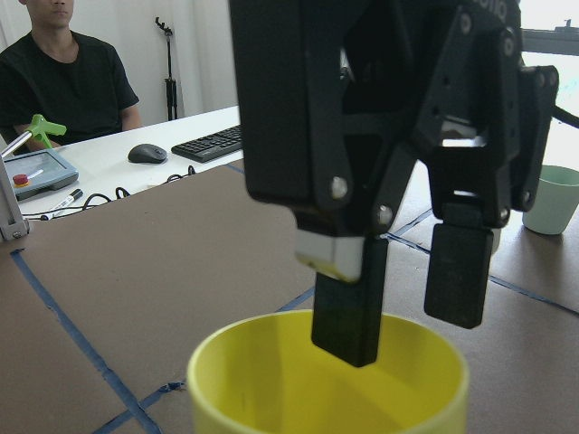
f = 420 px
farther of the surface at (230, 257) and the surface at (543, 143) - The surface at (230, 257)
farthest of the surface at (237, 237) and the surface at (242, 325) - The surface at (237, 237)
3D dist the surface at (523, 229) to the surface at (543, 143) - 506 millimeters
